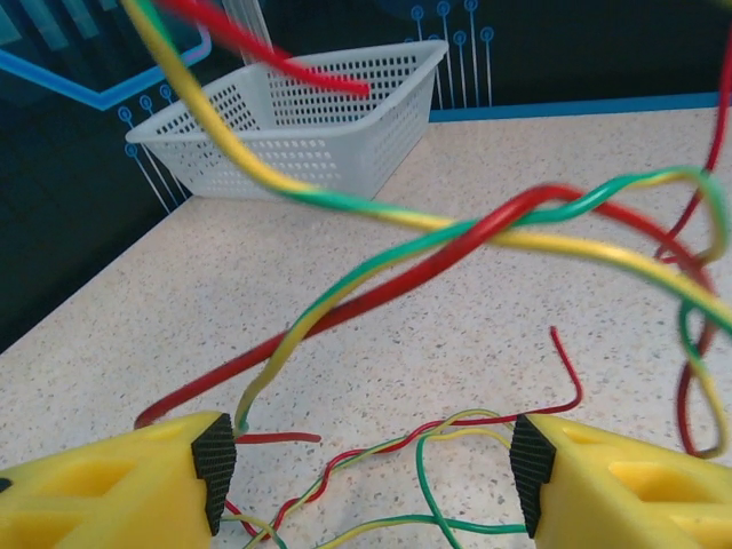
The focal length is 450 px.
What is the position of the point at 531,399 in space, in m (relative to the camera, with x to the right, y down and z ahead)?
(0.099, 0.075, 0.266)

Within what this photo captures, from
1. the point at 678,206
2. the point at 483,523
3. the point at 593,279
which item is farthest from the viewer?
the point at 678,206

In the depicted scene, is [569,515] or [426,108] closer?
[569,515]

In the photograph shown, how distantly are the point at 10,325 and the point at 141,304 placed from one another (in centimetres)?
15.0

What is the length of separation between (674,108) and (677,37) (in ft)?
0.259

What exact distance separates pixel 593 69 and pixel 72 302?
2.217 ft

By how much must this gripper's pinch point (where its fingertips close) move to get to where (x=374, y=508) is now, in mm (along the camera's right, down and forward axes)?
(3, 92, 145)

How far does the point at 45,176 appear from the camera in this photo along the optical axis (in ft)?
1.557

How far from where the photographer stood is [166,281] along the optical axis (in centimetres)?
46.0

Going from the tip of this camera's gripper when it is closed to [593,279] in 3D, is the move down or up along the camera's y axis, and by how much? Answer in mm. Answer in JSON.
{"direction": "up", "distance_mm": 30}

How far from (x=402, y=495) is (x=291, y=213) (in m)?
0.348

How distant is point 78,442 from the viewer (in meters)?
0.321

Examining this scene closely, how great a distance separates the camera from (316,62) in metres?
0.630

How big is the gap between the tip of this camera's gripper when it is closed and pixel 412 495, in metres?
0.170

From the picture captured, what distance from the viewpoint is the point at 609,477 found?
0.216ft

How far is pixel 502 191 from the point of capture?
1.469ft

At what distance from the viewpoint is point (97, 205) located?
529 mm

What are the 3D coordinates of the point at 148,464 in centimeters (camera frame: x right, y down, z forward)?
(-3.4, 3.0, 6.9)

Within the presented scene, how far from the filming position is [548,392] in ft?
0.874

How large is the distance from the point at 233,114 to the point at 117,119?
0.569 feet

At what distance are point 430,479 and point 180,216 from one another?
47.0cm

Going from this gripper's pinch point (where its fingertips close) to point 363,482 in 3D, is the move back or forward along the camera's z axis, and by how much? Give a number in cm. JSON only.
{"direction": "forward", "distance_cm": 15.7}

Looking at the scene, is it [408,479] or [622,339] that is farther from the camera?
[622,339]

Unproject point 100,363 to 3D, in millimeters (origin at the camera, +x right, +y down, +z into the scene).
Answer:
(-231, 78, 384)

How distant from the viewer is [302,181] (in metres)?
0.477

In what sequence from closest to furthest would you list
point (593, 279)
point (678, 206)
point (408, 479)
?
point (408, 479)
point (593, 279)
point (678, 206)

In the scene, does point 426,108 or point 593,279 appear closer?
point 593,279
